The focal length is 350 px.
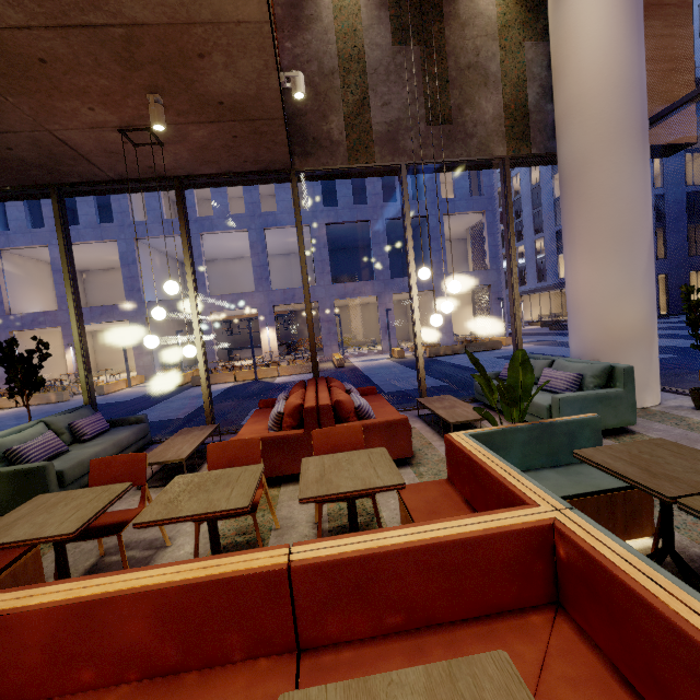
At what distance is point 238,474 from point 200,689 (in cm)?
125

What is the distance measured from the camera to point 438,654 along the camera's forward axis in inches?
52.8

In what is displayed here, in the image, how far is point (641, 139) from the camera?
515 cm

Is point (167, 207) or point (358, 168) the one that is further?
point (167, 207)

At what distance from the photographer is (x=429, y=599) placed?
57.2 inches

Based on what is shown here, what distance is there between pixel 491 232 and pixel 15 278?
103 ft

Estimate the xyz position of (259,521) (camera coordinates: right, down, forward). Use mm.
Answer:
(-846, 1606, 3283)

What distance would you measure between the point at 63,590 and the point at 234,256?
101 feet

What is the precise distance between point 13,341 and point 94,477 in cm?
395

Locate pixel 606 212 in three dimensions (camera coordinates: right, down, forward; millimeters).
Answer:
(3876, -2074, 5289)

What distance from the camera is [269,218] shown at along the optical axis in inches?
890

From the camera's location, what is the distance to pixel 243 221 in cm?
2245

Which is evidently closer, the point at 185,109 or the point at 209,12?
the point at 209,12

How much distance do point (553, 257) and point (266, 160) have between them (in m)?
44.6

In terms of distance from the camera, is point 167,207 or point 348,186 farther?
point 167,207

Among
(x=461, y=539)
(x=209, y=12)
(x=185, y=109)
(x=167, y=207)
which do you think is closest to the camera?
(x=461, y=539)

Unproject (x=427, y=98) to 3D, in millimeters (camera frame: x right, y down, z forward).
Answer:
(1404, -4572, 6375)

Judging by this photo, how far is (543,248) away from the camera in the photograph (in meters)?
52.2

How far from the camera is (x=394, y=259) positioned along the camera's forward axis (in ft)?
104

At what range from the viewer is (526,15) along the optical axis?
646 centimetres

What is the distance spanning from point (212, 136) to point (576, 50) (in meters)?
5.60

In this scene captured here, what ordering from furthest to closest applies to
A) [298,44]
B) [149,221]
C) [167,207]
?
[167,207] > [149,221] > [298,44]

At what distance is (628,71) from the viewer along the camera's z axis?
5.06 meters
